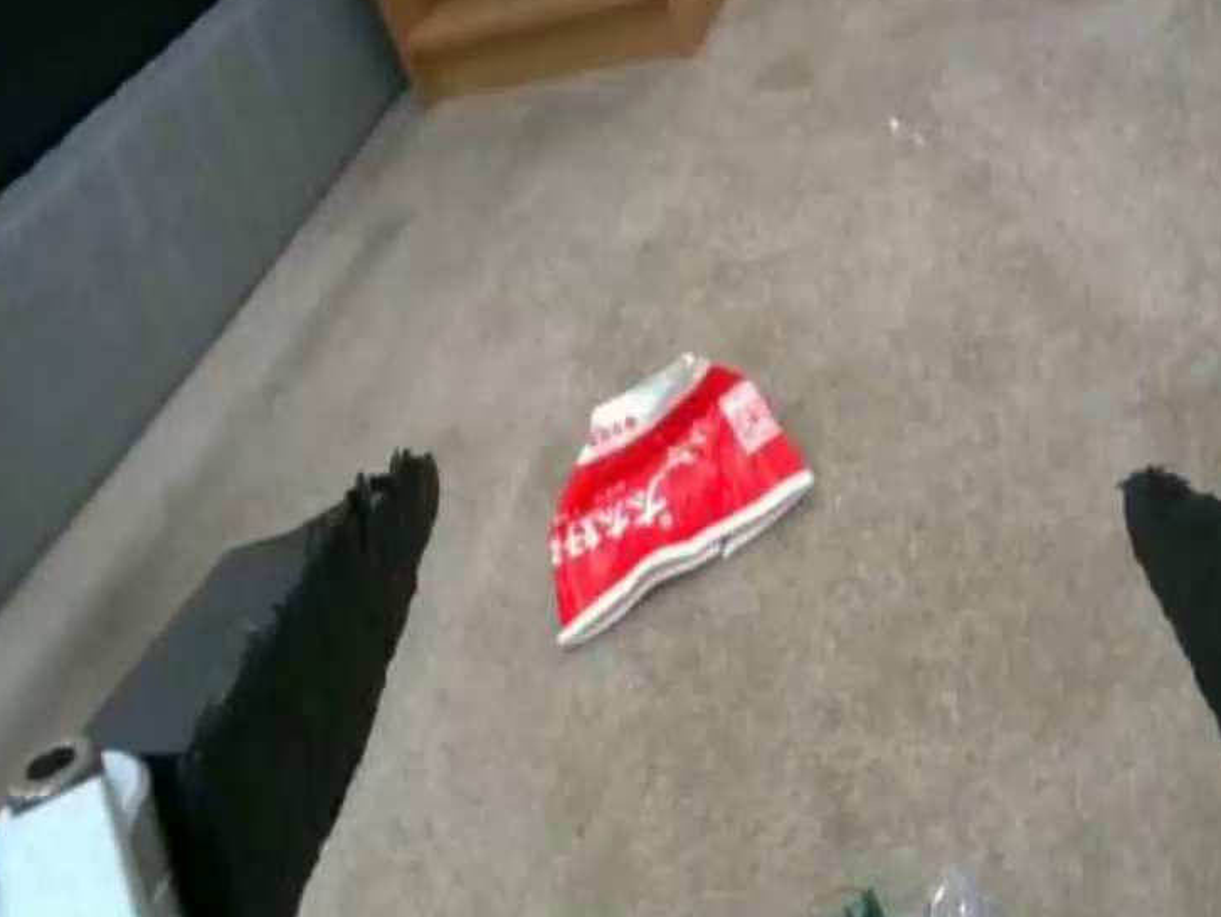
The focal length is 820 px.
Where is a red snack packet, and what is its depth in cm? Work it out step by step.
Position in the image: (687, 471)
Edge pixels: (550, 547), (772, 416)
Span in pixels = sqrt((772 - 550)^2 + (547 - 416)^2) = 258 px
Real span: about 15.2 cm
Distance = focal length * real span / span in pixels = 820 * 15.2 / 258 = 48.3 cm
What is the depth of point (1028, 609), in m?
0.416
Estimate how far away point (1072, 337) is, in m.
0.507
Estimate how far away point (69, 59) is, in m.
0.789
